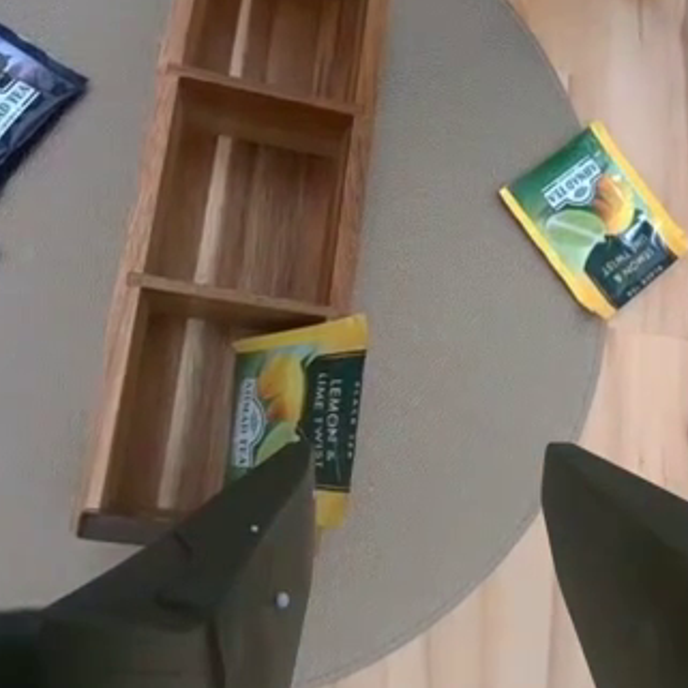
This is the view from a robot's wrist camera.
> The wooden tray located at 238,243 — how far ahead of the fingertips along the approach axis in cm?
18.2 centimetres.
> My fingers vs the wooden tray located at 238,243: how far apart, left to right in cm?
Left: 6.6 centimetres.
